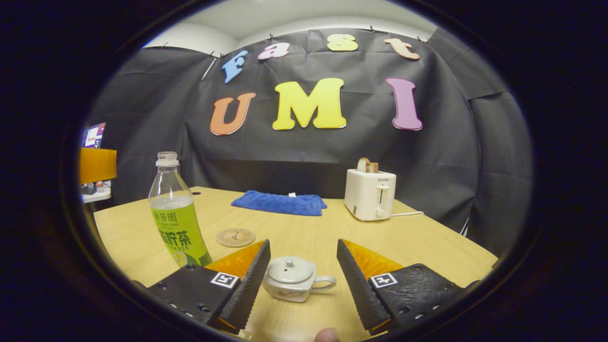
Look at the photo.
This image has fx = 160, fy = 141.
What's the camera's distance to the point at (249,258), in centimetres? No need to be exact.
About 10 centimetres.

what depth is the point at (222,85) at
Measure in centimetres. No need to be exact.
Roughly 80 centimetres from the viewpoint.

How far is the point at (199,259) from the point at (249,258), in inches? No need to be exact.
Looks like 4 inches.

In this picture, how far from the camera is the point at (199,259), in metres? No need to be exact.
The camera is 0.12 metres from the point at (199,259).

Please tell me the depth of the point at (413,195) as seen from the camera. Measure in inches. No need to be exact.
Approximately 23 inches.

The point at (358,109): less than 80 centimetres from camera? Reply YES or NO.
YES

